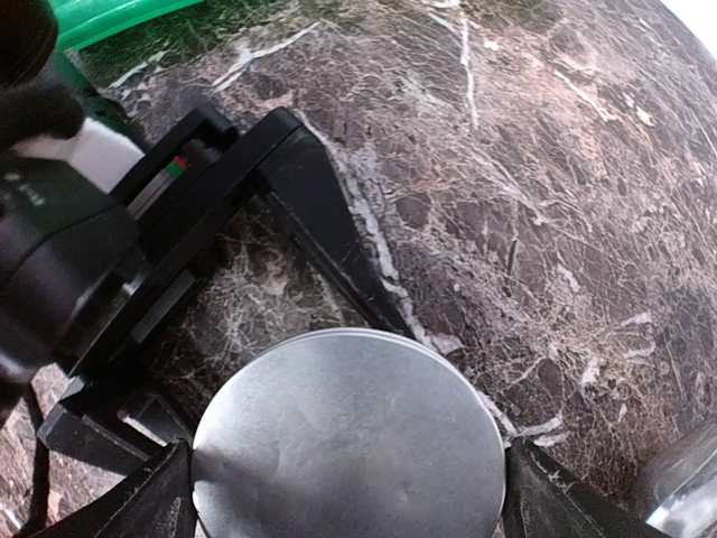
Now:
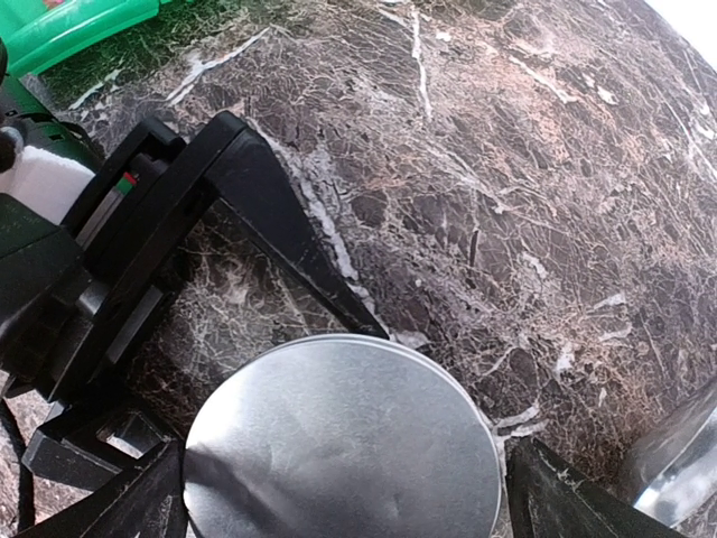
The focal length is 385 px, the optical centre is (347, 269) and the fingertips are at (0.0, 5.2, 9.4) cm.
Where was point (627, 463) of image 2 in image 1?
[641, 480]
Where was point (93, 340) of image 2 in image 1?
[122, 319]
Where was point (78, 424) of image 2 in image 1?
[101, 401]
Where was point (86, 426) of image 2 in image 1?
[108, 404]
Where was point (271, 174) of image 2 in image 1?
[323, 172]
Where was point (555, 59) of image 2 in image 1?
[597, 77]
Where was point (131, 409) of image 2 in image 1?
[150, 392]
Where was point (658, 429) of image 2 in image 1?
[672, 449]
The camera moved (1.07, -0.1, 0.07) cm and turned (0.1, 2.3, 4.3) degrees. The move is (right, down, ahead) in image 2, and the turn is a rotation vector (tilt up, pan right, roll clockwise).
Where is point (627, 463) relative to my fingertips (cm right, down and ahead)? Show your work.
Match in image 1: (641, 480)
Lens distortion: too large to triangulate
Depth by eye: about 13.2 cm
Right of the camera: about 13.2 cm
Down from the camera: about 9.1 cm
Offset = (right, down, depth) - fingertips = (13.2, 9.1, 13.2) - (0.0, 5.2, 9.4) = (13.2, 3.9, 3.8) cm
Between the fingers? no
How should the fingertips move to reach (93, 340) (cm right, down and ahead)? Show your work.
Match in image 1: (122, 319)
Lens distortion: too large to triangulate
Depth by eye: about 10.9 cm
Right of the camera: about -8.6 cm
Down from the camera: about 2.4 cm
Offset = (right, down, depth) - fingertips = (-8.6, 2.4, 10.9) - (0.0, 5.2, 9.4) = (-8.6, -2.8, 1.5) cm
Between the fingers? no
